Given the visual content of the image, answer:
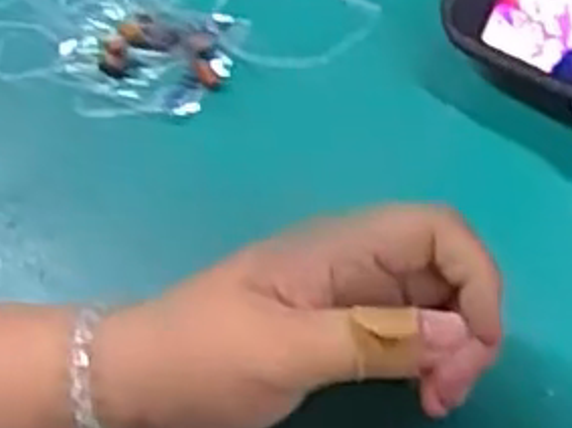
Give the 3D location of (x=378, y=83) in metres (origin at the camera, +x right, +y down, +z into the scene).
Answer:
(0.038, -0.053, 0.477)

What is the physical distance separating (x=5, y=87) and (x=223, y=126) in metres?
0.100

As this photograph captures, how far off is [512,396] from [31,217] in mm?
207

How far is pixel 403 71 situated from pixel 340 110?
0.030 meters

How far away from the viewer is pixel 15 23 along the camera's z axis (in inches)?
20.89

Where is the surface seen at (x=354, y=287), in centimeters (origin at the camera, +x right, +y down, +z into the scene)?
(2.1, 2.2, 35.8)

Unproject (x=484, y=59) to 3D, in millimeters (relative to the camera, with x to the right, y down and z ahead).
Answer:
(77, -60, 450)

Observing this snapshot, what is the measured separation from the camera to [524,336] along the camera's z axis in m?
0.411

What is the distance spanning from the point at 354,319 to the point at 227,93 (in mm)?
174

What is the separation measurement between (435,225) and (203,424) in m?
0.091

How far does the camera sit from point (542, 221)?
1.426 ft

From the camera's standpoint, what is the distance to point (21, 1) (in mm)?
535

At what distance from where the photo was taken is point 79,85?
502 mm

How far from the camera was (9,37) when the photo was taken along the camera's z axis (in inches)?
20.81

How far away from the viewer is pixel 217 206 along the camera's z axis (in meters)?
0.472

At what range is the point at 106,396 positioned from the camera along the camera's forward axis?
0.358 m

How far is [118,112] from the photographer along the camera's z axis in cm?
49.0

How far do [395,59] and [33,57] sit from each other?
15.9 cm
